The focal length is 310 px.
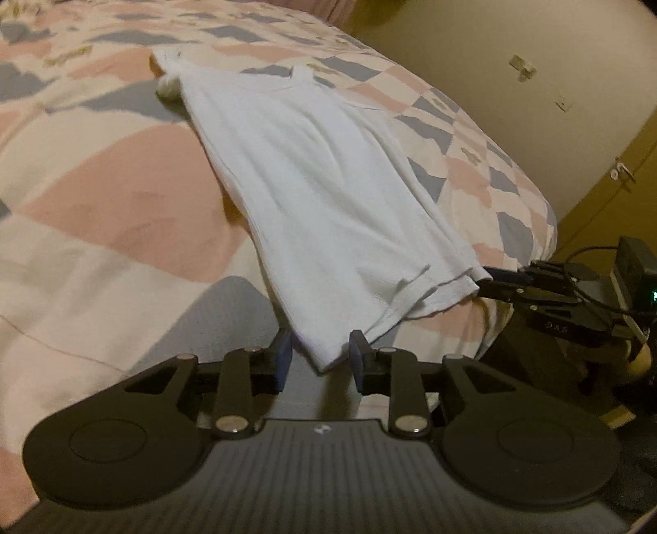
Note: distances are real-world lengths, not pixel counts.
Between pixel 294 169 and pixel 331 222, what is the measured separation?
6.4 cm

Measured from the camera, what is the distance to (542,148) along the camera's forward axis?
144.3 cm

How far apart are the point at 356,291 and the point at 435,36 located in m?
2.38

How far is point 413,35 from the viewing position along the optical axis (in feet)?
5.91

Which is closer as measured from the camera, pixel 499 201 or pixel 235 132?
pixel 235 132

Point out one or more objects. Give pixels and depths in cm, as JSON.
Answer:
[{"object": "bed", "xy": [102, 214], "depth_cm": 14.1}, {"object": "white shirt", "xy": [328, 205], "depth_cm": 24.2}]

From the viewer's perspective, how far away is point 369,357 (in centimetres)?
10.5

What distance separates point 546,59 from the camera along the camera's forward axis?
1.20 meters

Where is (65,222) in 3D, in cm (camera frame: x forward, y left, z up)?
(12.5, 14.4, 2.2)

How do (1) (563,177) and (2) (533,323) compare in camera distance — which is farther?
(1) (563,177)

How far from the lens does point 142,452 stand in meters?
0.04

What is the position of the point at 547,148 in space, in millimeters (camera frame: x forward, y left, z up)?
(1420, -1401, 697)

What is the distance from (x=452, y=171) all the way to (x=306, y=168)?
1.055ft

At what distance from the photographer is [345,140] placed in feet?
1.06

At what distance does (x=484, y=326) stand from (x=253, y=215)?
0.809 feet

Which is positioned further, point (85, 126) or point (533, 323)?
point (533, 323)

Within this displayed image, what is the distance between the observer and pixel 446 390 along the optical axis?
8.5 centimetres

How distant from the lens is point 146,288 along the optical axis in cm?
13.9
